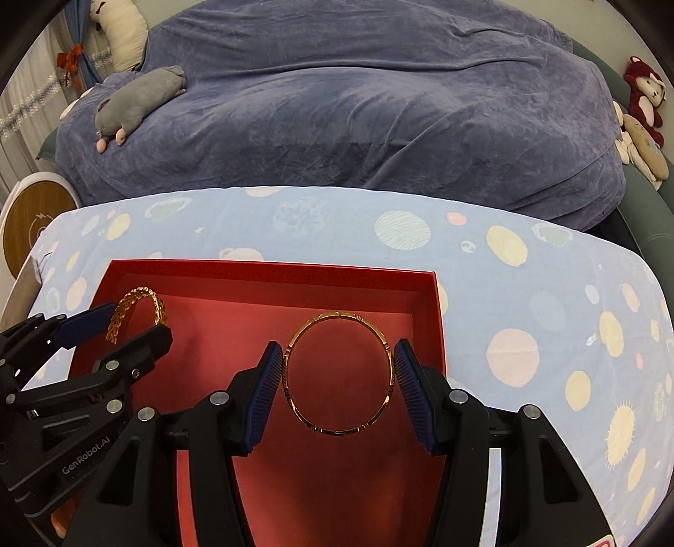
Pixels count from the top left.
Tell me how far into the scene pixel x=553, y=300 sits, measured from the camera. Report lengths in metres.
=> 0.173 metres
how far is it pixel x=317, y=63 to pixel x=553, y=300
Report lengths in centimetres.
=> 97.2 centimetres
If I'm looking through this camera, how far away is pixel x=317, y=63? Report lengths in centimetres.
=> 67.6 centimetres
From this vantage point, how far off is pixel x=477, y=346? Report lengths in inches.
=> 6.3 inches
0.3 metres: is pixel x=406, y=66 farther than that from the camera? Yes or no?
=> yes
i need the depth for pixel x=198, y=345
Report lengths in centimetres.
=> 16.4 centimetres
